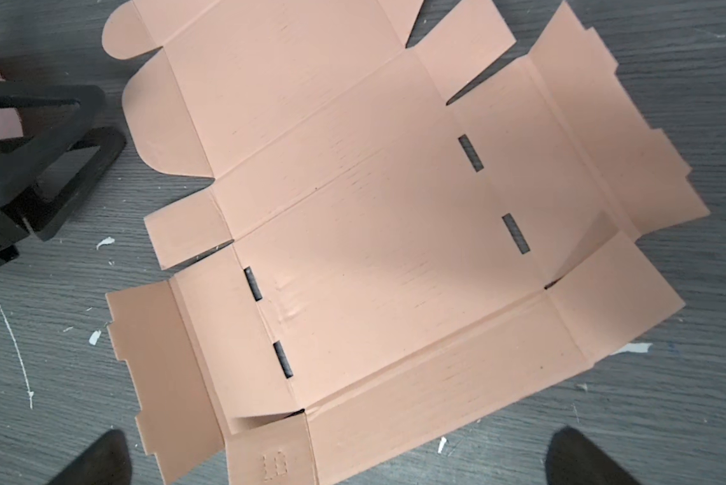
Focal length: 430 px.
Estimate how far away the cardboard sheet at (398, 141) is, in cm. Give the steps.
True size ≈ 27.7 cm
Opposite edges: (112, 341), (576, 19)
Size in pixels = √((576 - 112)² + (341 - 19)²) = 565 px
Depth = focal length × true size / size in pixels = 430 × 27.7 / 565 = 21.1 cm
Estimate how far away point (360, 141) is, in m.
0.245
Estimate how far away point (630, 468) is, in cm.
19.2
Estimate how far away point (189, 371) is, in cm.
24.3
